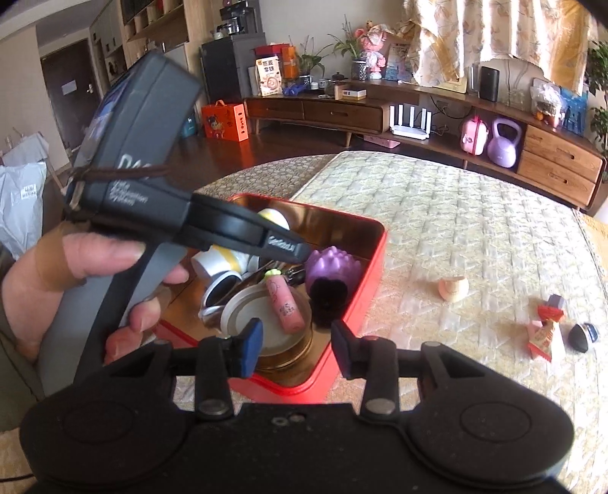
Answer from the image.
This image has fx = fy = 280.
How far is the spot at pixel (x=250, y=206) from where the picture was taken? 330 mm.
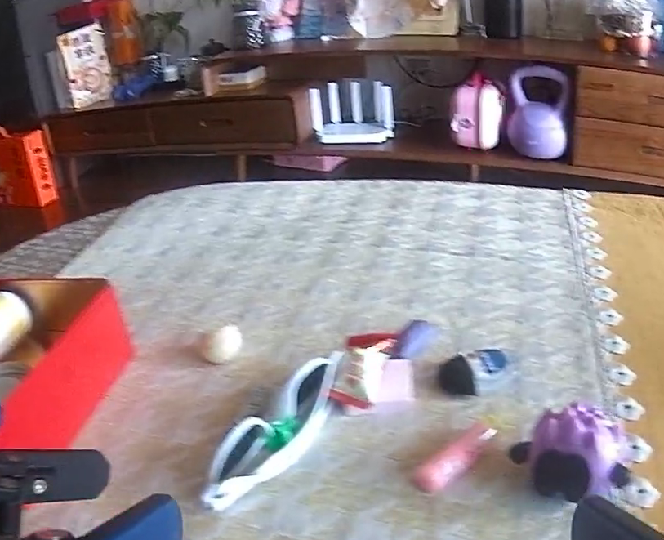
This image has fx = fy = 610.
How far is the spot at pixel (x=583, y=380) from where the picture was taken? 374 mm.
